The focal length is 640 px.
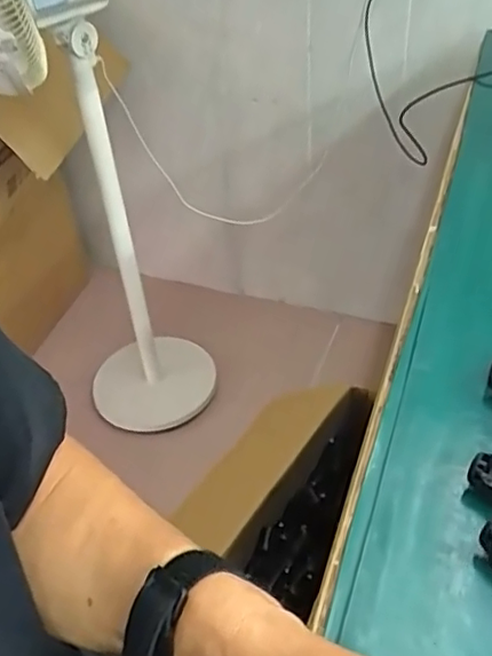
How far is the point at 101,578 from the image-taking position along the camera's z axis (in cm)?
34.2

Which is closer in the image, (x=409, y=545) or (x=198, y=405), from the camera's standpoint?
(x=409, y=545)

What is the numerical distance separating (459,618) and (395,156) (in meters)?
1.05

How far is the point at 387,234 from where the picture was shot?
1411mm

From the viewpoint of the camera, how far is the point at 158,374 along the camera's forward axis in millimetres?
1519

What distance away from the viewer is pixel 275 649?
11.10 inches

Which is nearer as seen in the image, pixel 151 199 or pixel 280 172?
pixel 280 172

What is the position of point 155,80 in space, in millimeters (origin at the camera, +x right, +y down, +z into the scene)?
(-214, -581, 1470)

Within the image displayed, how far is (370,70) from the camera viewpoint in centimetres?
122.5

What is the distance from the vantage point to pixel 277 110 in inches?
54.22

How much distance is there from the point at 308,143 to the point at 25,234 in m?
0.66

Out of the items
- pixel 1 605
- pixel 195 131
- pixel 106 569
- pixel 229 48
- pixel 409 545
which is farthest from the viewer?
pixel 195 131

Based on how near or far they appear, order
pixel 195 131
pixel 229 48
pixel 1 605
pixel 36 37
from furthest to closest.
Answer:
pixel 195 131 > pixel 229 48 > pixel 36 37 > pixel 1 605

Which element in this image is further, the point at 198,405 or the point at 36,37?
the point at 198,405

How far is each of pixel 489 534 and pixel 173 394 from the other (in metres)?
1.17

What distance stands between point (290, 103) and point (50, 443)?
113.3cm

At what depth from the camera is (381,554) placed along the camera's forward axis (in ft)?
1.26

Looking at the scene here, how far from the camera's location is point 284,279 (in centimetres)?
164.8

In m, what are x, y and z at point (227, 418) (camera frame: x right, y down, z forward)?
(-0.043, 0.201, 1.449)

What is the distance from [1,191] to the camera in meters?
1.22

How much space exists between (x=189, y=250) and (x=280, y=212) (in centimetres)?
30.6

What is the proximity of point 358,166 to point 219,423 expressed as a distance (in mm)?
638

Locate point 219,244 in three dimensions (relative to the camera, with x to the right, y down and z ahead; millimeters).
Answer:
(-70, -219, 1660)
